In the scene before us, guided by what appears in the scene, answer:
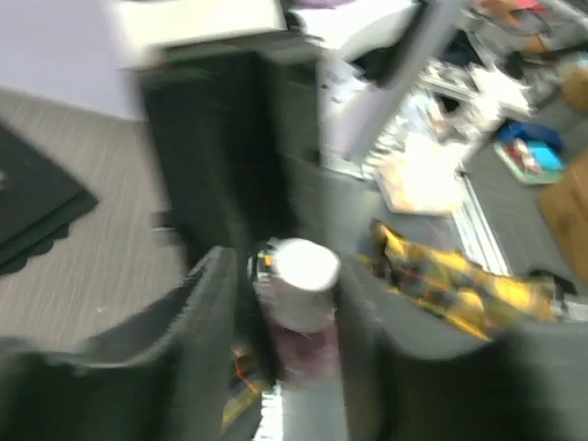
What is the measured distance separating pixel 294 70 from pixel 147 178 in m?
0.580

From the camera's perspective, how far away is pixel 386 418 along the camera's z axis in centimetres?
7.0

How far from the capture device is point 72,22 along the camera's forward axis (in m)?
0.672

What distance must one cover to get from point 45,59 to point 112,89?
109 millimetres

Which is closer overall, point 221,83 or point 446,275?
point 221,83

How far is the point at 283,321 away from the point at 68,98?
0.750 metres

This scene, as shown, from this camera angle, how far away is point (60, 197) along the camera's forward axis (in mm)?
607

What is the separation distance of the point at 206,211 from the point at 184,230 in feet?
0.056

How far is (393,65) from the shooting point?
1.648ft

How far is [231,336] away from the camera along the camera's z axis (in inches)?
5.20

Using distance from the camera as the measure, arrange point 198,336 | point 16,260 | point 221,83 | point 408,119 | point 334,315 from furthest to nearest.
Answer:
point 408,119 → point 16,260 → point 221,83 → point 334,315 → point 198,336

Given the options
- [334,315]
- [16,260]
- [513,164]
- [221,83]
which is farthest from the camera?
[513,164]

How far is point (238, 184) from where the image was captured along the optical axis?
0.638 ft

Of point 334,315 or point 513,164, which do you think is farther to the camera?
point 513,164

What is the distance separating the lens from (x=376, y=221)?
2.505 ft

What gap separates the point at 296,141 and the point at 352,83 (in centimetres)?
36.7

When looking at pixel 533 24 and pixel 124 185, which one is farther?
pixel 533 24

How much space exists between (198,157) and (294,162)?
1.38 inches

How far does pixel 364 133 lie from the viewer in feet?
2.793

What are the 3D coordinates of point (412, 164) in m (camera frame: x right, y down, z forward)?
(0.218, -0.103, 0.827)

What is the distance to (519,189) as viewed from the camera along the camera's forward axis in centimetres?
271.4

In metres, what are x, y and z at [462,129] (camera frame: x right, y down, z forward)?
(0.320, -0.172, 0.851)

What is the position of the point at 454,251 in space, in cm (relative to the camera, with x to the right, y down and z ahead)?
(29.7, 5.6, 84.2)
